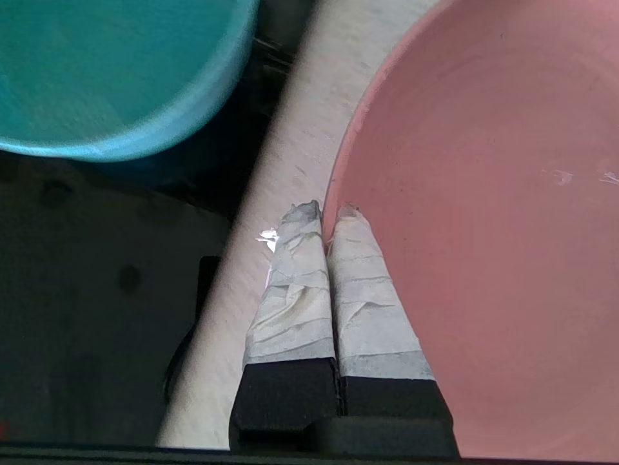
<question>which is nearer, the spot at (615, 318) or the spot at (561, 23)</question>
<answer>spot at (561, 23)</answer>
